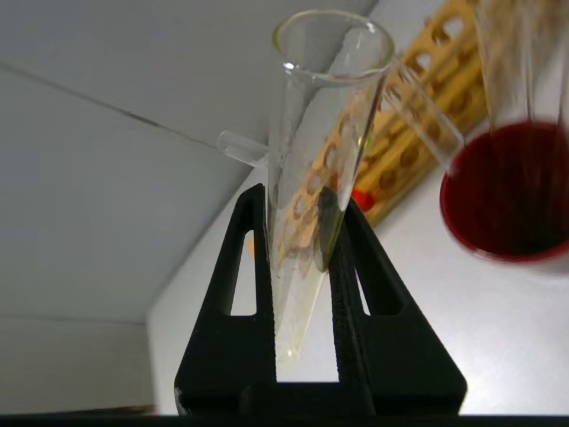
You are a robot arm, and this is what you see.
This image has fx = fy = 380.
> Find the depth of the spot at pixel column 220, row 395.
Close to 6.6 cm.
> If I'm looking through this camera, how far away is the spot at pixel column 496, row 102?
32.2 cm from the camera.
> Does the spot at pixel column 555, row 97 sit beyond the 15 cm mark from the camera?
Yep
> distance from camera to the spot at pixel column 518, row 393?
The camera is 27.2 cm from the spot at pixel column 518, row 393.
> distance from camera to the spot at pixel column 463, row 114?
Its depth is about 33.2 cm.
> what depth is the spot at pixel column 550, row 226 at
I'd say 26.8 cm.
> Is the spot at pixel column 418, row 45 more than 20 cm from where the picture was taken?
Yep
